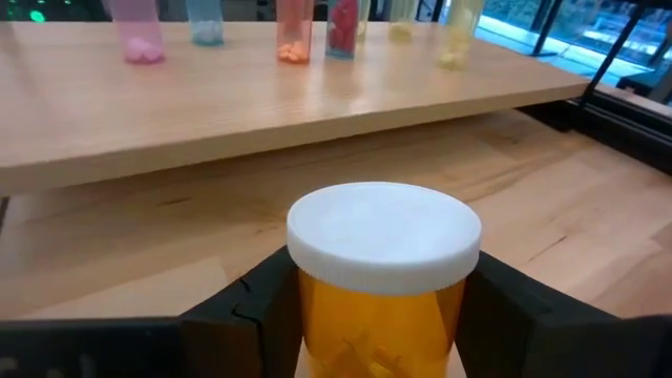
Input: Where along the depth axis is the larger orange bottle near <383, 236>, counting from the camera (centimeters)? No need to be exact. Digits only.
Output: 7
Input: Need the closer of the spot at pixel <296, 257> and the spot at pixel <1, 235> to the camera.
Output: spot at pixel <296, 257>
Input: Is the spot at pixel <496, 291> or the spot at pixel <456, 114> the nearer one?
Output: spot at pixel <496, 291>
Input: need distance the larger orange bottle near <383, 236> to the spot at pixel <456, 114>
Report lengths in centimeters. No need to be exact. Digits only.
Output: 17
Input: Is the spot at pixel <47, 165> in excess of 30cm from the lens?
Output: No.
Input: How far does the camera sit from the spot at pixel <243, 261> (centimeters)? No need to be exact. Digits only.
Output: 15
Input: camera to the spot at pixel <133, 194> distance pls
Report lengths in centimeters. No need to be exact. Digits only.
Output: 17
